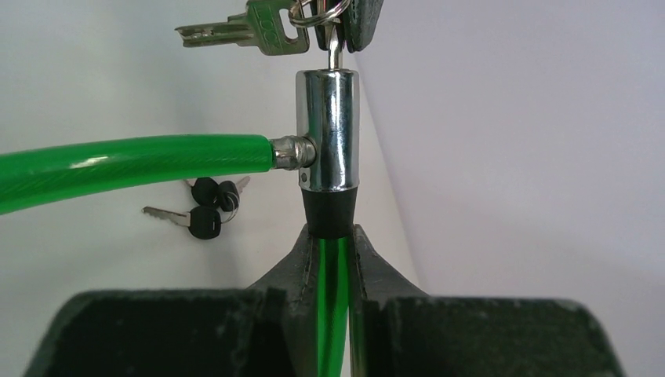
From the viewpoint of this photo, the spot at pixel (50, 272) is 146 millimetres away.
The spot at pixel (272, 208) is at a depth of 306 millimetres.
Between the spot at pixel (486, 86) and the spot at pixel (147, 124), the more distant from the lens is the spot at pixel (486, 86).
